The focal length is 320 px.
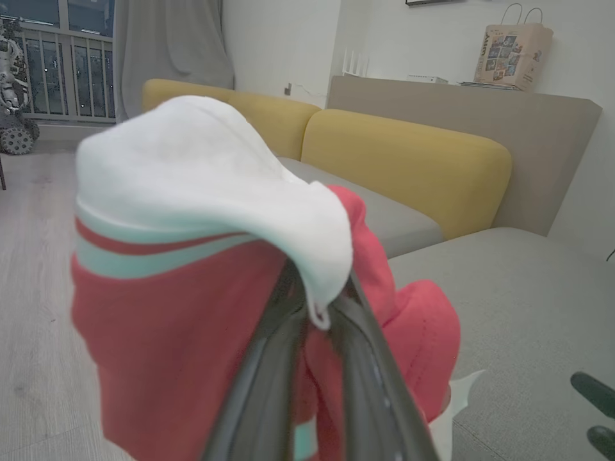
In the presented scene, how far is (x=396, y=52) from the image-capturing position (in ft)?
6.594

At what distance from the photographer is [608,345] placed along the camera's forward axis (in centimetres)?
57.0

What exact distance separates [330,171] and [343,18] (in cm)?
112.4

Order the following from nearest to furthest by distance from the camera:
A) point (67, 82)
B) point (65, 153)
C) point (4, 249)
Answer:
point (4, 249)
point (65, 153)
point (67, 82)

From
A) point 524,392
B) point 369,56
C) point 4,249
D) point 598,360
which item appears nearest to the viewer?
point 524,392

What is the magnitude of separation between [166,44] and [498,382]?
3650 millimetres

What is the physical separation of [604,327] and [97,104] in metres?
3.998

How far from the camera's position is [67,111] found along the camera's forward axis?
9.905 feet

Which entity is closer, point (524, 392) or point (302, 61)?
point (524, 392)

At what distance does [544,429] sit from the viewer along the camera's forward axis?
39.8cm

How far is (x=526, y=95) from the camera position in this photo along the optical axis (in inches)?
46.36

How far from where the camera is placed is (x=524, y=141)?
3.935ft

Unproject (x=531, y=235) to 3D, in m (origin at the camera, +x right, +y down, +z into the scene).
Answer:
(0.846, 0.021, 1.126)

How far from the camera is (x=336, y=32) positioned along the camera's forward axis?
205.5 cm

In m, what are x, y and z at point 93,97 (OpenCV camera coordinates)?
(-2.110, -1.310, 3.091)

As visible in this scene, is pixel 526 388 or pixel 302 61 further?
pixel 302 61

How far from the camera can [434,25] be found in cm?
178.8

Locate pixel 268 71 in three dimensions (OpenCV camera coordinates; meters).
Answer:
(-0.345, -1.411, 2.738)

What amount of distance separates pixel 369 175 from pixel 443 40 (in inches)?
39.65

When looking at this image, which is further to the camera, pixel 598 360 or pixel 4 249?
pixel 4 249

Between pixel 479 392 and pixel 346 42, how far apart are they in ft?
7.447

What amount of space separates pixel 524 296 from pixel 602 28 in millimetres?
1266

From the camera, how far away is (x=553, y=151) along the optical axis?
1120 millimetres
